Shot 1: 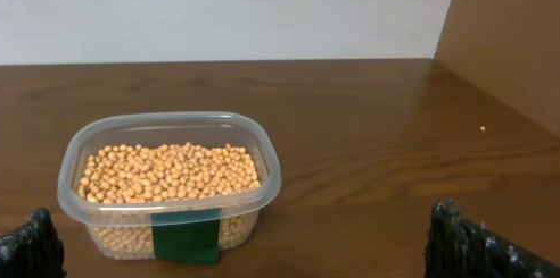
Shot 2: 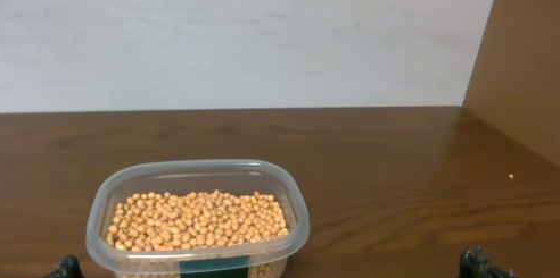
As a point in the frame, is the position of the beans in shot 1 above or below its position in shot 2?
above
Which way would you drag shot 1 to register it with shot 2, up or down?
down
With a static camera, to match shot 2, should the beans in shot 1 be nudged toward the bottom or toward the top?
toward the bottom
